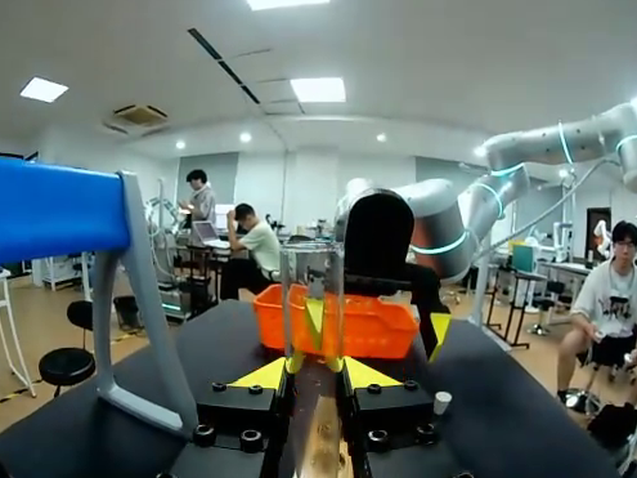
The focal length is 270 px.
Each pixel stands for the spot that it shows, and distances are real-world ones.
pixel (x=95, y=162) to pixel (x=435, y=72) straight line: 17.2 ft
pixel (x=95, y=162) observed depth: 11.5 ft
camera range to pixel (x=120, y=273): 12.2 ft
